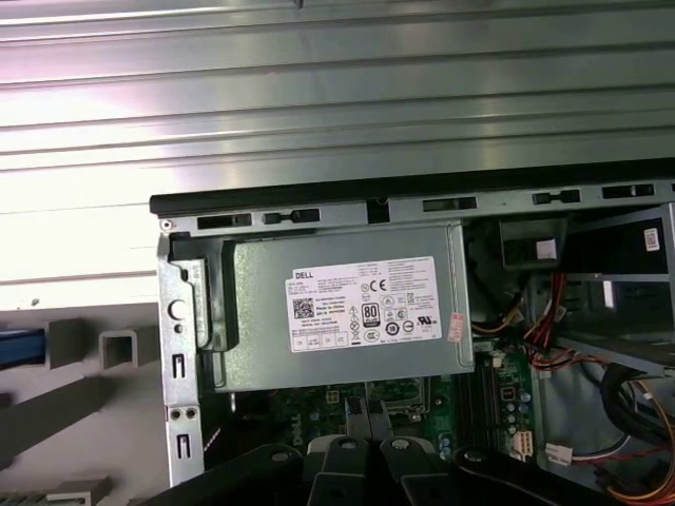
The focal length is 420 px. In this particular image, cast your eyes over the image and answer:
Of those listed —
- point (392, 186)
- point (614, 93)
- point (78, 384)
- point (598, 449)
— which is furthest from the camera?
point (614, 93)

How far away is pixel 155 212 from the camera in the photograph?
20.2 cm

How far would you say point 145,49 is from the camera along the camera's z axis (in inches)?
14.99

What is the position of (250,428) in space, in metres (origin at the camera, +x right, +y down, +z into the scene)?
(-0.072, 0.142, 0.345)

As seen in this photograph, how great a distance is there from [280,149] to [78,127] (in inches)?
7.32

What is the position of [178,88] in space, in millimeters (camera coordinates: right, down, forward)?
(-146, -156, 380)

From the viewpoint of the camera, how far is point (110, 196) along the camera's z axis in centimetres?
37.5

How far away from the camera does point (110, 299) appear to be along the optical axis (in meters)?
0.37

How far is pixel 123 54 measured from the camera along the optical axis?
38.0 cm

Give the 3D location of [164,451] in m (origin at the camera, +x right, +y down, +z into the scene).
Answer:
(-0.151, 0.168, 0.360)

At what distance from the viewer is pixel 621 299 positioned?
358 mm

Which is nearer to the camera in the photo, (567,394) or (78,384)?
(78,384)

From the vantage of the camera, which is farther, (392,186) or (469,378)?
(469,378)

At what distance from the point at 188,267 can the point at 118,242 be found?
21.4 cm

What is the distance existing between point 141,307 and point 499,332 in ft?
1.01

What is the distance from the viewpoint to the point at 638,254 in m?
0.24

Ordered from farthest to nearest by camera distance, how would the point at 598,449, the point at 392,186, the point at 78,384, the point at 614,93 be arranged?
the point at 614,93 > the point at 598,449 > the point at 78,384 > the point at 392,186

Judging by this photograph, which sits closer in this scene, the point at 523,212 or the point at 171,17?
the point at 523,212

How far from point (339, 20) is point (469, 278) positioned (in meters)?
0.27

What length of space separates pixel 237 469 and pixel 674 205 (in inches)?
9.42

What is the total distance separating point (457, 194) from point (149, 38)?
0.34m

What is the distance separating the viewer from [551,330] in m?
0.32

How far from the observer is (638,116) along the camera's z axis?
385mm
